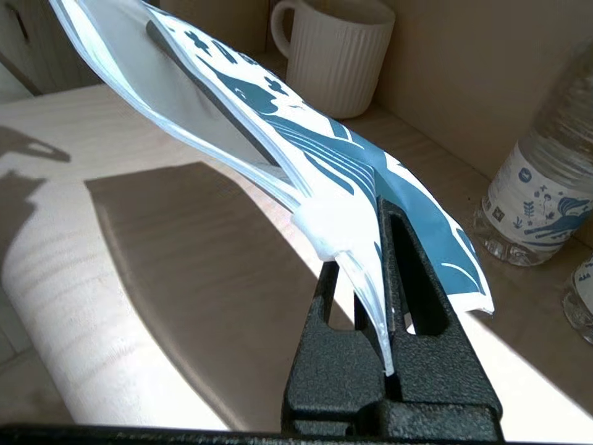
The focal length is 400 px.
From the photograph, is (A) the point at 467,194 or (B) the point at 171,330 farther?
(A) the point at 467,194

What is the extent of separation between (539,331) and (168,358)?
23.9 cm

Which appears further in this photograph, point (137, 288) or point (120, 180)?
point (120, 180)

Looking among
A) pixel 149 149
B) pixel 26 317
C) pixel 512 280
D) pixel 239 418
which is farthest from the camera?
pixel 149 149

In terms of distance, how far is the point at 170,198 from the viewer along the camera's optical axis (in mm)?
301

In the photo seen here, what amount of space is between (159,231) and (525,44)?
12.28 inches

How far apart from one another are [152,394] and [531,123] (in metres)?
0.28

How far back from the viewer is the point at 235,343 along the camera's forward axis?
0.750ft

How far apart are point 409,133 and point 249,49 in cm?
20.1

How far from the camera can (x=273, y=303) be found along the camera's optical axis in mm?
250

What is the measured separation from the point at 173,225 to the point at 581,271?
0.937 feet

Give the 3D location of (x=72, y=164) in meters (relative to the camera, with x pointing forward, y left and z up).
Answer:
(0.314, 0.168, 0.044)

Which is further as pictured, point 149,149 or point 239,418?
point 149,149

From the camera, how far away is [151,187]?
306 millimetres

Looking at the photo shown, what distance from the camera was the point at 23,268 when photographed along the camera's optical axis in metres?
0.25

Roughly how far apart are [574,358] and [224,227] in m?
0.26

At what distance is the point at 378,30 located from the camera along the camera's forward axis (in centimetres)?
34.3

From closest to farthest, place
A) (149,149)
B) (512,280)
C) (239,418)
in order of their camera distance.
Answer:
(239,418)
(512,280)
(149,149)

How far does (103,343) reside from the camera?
223mm

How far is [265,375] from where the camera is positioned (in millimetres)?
218

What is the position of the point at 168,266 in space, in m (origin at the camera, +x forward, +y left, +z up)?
(0.260, 0.081, -0.027)

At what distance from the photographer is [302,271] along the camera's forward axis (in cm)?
26.8

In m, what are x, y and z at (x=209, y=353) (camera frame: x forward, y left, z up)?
(0.224, 0.048, -0.072)
